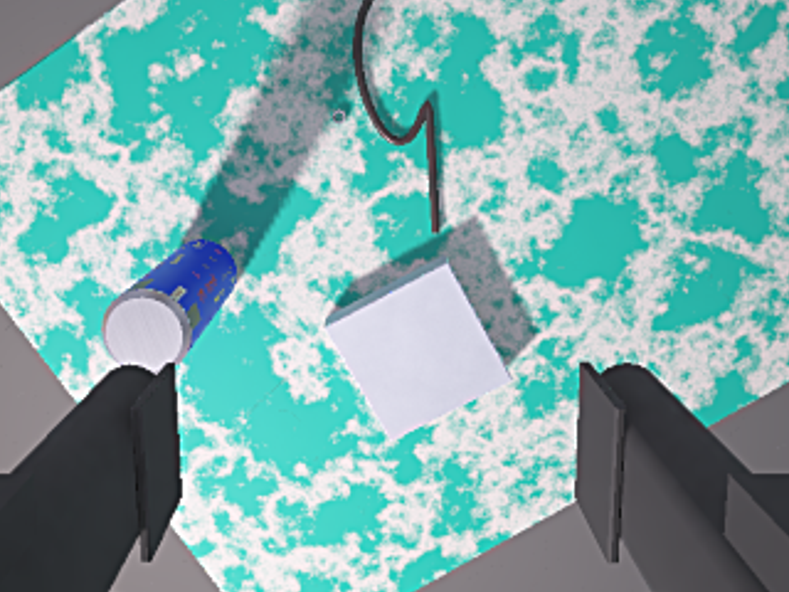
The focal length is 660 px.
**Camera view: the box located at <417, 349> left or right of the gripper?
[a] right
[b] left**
[a]

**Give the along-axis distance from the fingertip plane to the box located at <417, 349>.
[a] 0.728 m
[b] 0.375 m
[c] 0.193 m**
[b]

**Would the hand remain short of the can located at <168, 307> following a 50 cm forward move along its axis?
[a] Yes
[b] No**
[b]

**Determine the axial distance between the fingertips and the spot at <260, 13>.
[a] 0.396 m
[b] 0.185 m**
[a]

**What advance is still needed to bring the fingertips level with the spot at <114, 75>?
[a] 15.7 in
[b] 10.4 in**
[a]

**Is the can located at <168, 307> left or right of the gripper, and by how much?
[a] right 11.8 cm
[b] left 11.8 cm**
[b]

